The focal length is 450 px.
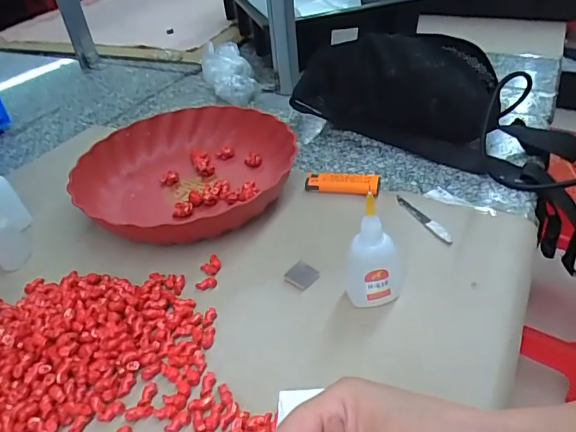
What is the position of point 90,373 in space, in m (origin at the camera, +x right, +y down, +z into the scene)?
(-0.145, 0.115, 0.331)

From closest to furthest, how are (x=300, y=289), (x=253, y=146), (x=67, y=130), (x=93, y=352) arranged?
1. (x=93, y=352)
2. (x=300, y=289)
3. (x=253, y=146)
4. (x=67, y=130)

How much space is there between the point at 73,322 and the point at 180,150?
305 mm

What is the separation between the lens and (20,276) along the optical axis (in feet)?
1.537

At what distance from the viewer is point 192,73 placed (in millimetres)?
862

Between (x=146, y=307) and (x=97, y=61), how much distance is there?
762 millimetres

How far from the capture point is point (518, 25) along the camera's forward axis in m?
0.929

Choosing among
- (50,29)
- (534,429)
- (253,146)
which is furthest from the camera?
(50,29)

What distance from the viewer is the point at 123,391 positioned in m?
0.327

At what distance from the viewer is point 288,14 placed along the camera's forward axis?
68.7 centimetres

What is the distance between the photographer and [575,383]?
986 mm

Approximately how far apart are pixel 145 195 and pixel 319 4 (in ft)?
2.517

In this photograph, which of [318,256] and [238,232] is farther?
[238,232]

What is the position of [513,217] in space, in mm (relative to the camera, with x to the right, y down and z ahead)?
(219, 2, 440)

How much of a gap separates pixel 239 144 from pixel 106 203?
0.178 metres

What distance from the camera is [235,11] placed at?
98.8 centimetres

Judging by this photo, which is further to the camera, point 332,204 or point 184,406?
point 332,204

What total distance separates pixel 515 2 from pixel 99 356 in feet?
3.250

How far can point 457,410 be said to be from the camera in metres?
0.213

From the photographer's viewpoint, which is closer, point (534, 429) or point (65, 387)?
point (534, 429)

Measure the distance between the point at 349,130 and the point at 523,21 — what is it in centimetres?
58.4

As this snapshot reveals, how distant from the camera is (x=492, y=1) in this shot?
0.931 metres

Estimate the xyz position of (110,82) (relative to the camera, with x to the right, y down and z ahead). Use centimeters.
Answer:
(-34.2, -25.8, 87.0)
